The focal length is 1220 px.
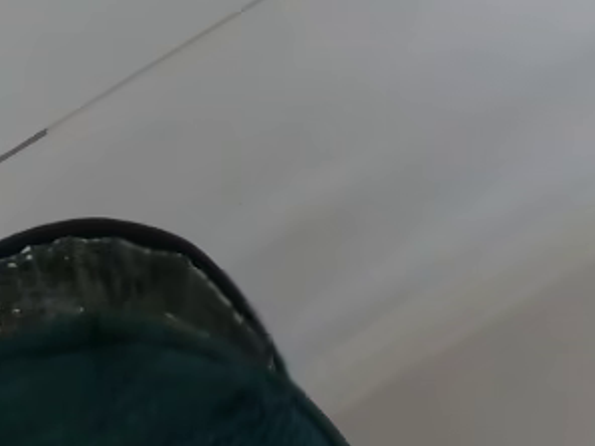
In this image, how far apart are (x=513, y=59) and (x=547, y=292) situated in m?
0.83

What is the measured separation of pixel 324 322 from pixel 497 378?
510 mm

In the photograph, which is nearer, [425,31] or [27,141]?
[27,141]

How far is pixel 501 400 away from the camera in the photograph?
1.70 m

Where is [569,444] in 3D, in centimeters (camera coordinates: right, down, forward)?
(35.8, 29.6, 167.9)

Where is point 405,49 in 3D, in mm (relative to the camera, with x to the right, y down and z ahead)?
(70, -115, 822)

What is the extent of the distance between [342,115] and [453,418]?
0.93m

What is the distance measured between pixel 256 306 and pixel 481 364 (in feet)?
2.24

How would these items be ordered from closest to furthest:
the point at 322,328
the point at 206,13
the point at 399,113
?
the point at 206,13
the point at 399,113
the point at 322,328

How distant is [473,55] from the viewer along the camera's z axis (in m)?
0.89

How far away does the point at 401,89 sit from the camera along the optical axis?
871 mm

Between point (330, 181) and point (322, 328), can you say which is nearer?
point (330, 181)

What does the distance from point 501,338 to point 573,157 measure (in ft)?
1.76

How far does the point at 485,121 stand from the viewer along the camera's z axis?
3.321 feet

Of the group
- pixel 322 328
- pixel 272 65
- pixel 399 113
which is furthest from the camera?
pixel 322 328

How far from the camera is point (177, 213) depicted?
849 mm

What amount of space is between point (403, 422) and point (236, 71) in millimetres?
1065

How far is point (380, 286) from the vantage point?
49.79 inches

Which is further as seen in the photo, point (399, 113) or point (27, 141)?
point (399, 113)

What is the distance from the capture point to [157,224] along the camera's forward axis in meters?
0.84

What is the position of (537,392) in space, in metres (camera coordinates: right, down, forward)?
(0.321, 0.230, 1.698)

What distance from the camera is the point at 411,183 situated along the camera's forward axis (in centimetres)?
104.9

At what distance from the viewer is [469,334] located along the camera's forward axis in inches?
66.88
